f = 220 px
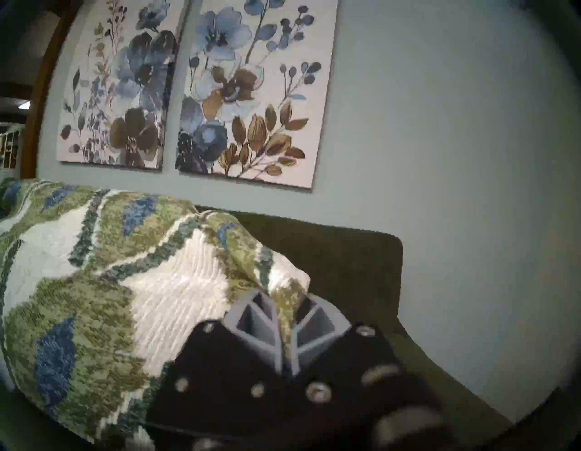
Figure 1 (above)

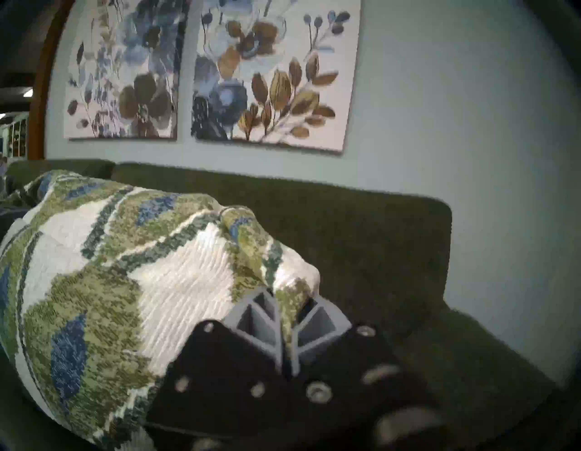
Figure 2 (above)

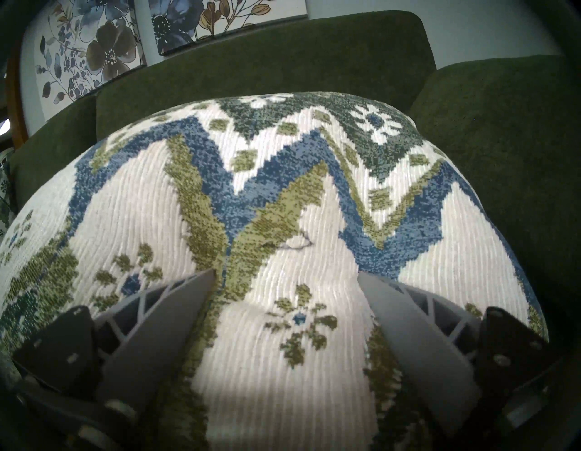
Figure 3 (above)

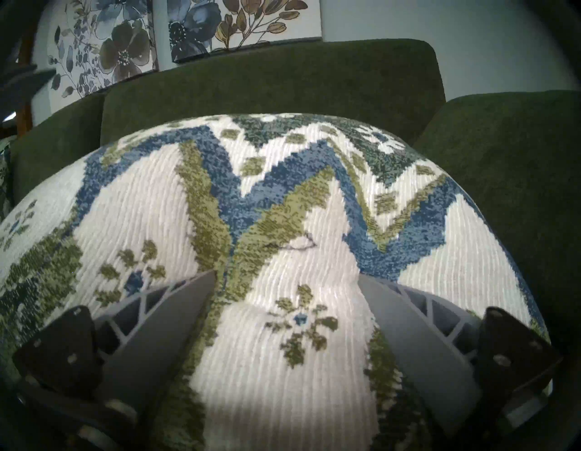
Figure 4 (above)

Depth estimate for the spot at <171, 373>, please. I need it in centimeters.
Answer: About 7.0 centimetres.
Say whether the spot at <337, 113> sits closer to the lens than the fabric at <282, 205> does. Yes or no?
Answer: No.
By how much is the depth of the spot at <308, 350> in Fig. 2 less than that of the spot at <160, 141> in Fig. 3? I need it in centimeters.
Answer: 4.3 centimetres.
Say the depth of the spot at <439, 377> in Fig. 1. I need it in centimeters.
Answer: About 29.6 centimetres.
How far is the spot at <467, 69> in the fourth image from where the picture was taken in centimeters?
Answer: About 70.5 centimetres.
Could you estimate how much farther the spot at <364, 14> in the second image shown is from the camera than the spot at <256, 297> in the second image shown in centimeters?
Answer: About 55.8 centimetres.
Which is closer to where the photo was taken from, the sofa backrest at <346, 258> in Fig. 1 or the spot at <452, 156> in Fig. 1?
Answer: The sofa backrest at <346, 258> in Fig. 1.
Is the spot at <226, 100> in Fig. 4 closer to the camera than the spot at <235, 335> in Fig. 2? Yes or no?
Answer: No.
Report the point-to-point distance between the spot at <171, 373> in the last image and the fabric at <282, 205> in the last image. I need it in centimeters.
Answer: About 8.3 centimetres.
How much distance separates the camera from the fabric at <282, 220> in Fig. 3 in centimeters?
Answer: About 10.6 centimetres.
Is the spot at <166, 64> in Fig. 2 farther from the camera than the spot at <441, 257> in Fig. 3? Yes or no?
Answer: Yes.
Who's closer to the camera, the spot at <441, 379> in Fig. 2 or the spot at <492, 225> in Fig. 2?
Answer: The spot at <441, 379> in Fig. 2.
